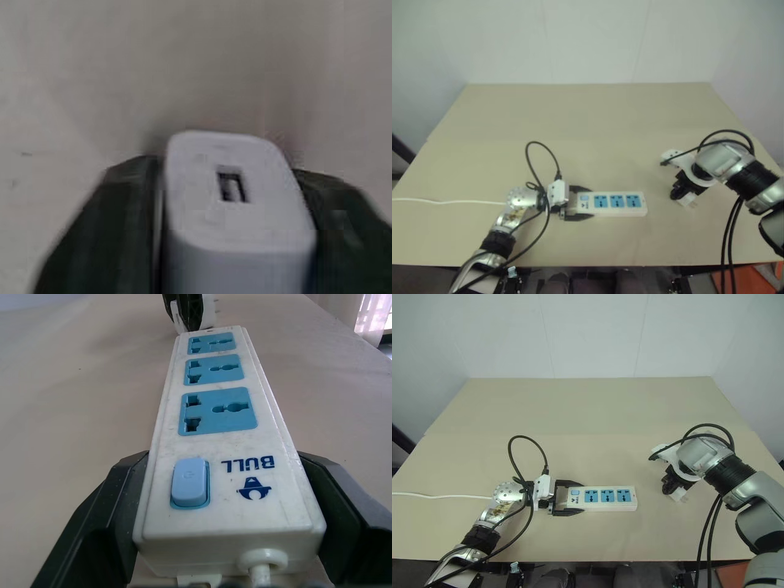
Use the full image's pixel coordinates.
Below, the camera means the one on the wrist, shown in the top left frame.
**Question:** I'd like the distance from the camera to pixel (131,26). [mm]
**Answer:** 88

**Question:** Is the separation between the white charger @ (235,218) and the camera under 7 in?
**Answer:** Yes

